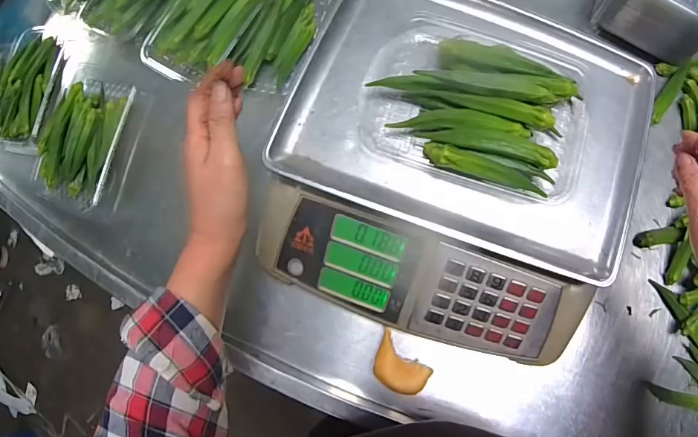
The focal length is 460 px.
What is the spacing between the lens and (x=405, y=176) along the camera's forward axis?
399 mm

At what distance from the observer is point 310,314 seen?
1.612ft

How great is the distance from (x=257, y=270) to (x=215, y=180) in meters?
0.204

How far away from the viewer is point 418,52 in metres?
0.412

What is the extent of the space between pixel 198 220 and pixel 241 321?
0.206 m

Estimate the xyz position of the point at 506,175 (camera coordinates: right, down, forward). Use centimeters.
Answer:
(13.0, -3.5, 36.2)

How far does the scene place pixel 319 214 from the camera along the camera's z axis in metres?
0.438

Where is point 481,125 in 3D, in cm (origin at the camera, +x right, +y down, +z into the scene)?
(10.8, -7.7, 36.3)

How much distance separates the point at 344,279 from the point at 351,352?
0.276 feet

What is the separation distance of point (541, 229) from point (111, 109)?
21.10 inches

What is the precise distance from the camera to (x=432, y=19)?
16.25 inches

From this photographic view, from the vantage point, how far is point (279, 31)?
51.9cm

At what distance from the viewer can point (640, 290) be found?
0.447m

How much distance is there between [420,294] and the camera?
17.17 inches

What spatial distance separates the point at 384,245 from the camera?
1.424 feet

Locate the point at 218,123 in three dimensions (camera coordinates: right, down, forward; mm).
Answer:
(-97, -67, 320)
